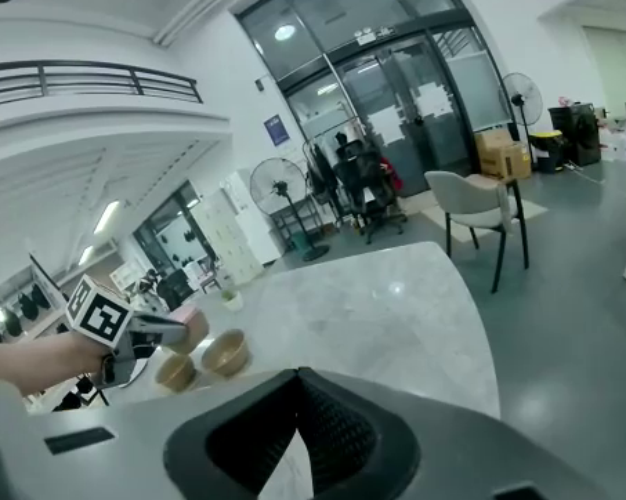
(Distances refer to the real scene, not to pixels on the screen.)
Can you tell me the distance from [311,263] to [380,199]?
1.18 meters

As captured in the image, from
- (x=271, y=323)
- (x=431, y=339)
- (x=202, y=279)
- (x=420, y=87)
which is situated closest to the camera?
(x=431, y=339)

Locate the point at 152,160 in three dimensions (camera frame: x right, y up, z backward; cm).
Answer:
(-267.8, 157.5, -285.6)

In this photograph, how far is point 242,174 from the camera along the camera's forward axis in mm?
3371

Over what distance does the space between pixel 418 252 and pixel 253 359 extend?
0.46 metres

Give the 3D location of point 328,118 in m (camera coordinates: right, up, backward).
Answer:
(0.275, 2.202, -3.208)

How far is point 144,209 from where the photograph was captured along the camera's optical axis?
4.17m

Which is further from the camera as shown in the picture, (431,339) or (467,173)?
(467,173)

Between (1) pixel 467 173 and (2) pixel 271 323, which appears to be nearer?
(2) pixel 271 323

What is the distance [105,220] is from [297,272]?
4.39 m

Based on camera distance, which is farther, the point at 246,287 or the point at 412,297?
the point at 246,287

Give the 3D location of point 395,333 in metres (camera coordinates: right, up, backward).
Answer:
(0.135, -0.132, -0.309)

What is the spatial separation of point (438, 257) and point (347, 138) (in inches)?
117.99

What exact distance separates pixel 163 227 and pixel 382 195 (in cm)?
510.0

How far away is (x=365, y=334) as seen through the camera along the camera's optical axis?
33.7 cm

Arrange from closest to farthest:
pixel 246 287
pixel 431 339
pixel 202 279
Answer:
pixel 431 339 < pixel 246 287 < pixel 202 279

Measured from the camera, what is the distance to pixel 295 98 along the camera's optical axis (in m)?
3.18

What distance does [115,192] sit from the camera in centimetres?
277.8

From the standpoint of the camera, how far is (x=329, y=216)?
3613 mm

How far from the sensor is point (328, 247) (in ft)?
9.60

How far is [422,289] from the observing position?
14.65 inches

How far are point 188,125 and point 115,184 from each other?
168.6 centimetres

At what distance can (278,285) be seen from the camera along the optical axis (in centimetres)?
68.1
